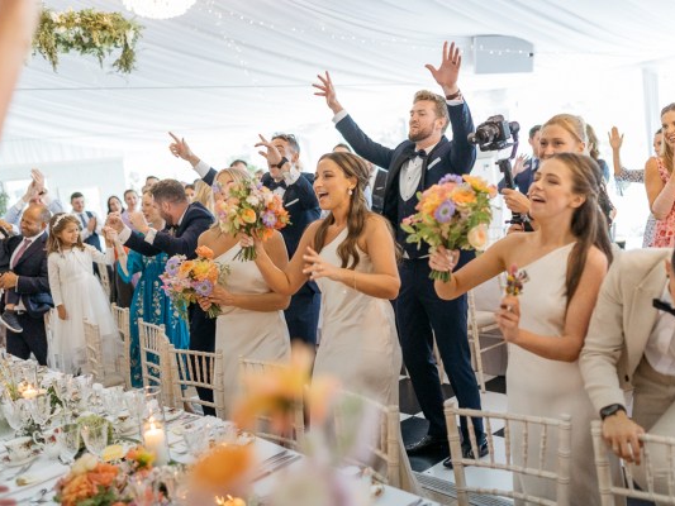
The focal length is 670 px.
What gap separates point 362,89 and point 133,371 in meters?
5.56

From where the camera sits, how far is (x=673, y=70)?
782 centimetres

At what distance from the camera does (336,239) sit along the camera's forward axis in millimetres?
2901

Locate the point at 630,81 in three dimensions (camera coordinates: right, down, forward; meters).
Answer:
(3.78, -2.22, 8.62)

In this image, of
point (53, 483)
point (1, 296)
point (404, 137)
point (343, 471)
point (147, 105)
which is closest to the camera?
point (343, 471)

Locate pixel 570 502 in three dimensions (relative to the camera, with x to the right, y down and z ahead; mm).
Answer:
(713, 766, 2049)

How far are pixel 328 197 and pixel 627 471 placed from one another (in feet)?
5.47

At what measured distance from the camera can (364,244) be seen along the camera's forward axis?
2.82 meters

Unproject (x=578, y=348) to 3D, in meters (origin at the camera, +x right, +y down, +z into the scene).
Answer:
(0.75, 0.30, 2.09)

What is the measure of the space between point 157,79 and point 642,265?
293 inches

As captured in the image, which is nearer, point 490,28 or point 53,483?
point 53,483

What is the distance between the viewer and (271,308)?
3.25 m

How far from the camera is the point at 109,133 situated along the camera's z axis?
11.7m

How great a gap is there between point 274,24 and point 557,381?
5.18m

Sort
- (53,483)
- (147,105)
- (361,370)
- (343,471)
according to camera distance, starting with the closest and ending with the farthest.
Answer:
(343,471)
(53,483)
(361,370)
(147,105)

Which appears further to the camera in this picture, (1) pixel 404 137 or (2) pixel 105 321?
(1) pixel 404 137

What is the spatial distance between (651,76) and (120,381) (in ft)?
24.1

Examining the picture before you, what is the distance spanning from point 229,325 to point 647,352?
196 cm

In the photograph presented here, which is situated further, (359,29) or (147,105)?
(147,105)

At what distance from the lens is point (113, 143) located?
12962mm

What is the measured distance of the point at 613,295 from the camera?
77.2 inches

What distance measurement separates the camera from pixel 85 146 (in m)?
14.2

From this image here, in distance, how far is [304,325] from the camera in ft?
14.0
